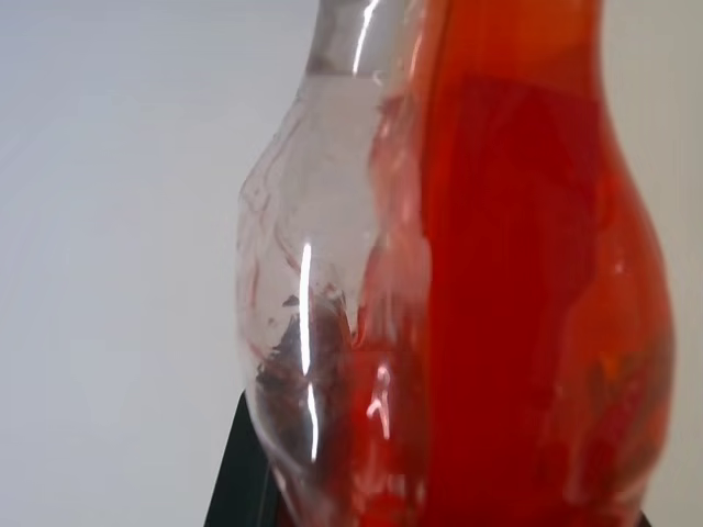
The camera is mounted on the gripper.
Tell me how far into the scene the surface at (238, 426) sits, measured from the camera.
6.8 cm
Is the surface at (680, 355) at less than 10 cm from the camera? (Y/N)
N
What is the distance between the camera and the surface at (233, 443)?
6.6 cm
which one closer to camera, the surface at (656, 439) or the surface at (259, 504)?
the surface at (259, 504)
Give the depth of the surface at (665, 402) relative to the camera.
20.3 cm
